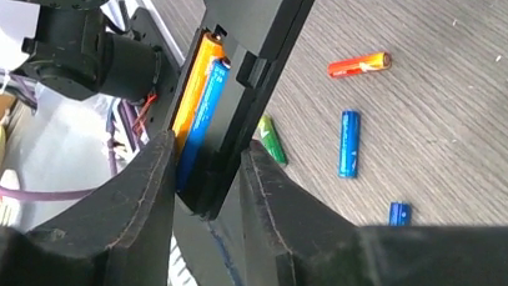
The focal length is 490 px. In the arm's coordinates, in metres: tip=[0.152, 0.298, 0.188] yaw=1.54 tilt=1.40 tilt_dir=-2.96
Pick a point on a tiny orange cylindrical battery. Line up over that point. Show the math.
Tiny orange cylindrical battery: at (377, 61)
Going straight down, the gripper lands at: (468, 211)
Error right in the image: about -0.032 m
Error up in the image: about 0.094 m
Image right, in the arm's axes = (cos(yaw), sin(yaw)) = (cos(1.54), sin(1.54)) = (0.031, 1.000)
Image up, in the arm's axes = (-sin(yaw), cos(yaw)) = (-1.000, 0.031)
Move = error right * image right + error up * image up = -0.032 * (0.031, 1.000) + 0.094 * (-1.000, 0.031) = (-0.095, -0.029) m
Target = tip + move = (0.152, 0.298) + (-0.095, -0.029) = (0.057, 0.269) m
Distance to move = sqrt((-0.095)^2 + (-0.029)^2) = 0.099 m
Lined up to begin with (within 0.02 m)? 0.099 >= 0.02, so no
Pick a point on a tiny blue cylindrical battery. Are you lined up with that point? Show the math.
Tiny blue cylindrical battery: at (348, 143)
Going straight down, the gripper lands at: (468, 211)
Error right in the image: about -0.061 m
Error up in the image: about 0.049 m
Image right, in the arm's axes = (cos(yaw), sin(yaw)) = (cos(1.54), sin(1.54)) = (0.031, 1.000)
Image up, in the arm's axes = (-sin(yaw), cos(yaw)) = (-1.000, 0.031)
Move = error right * image right + error up * image up = -0.061 * (0.031, 1.000) + 0.049 * (-1.000, 0.031) = (-0.051, -0.059) m
Target = tip + move = (0.152, 0.298) + (-0.051, -0.059) = (0.101, 0.239) m
Distance to move = sqrt((-0.051)^2 + (-0.059)^2) = 0.078 m
Lined up (within 0.02 m)? 0.078 >= 0.02, so no
